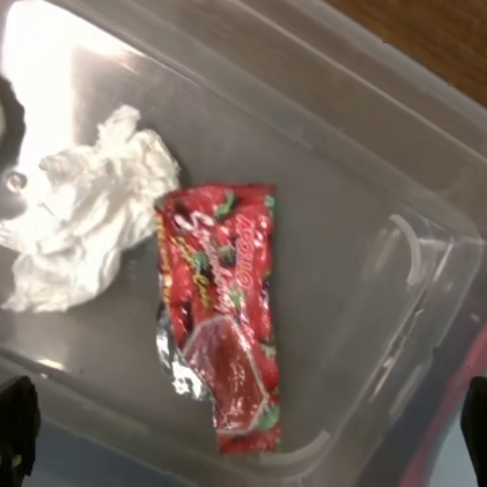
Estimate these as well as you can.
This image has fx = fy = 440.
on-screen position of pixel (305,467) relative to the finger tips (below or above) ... below
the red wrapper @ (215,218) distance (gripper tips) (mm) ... 115
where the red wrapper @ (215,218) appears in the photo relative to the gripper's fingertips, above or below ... above
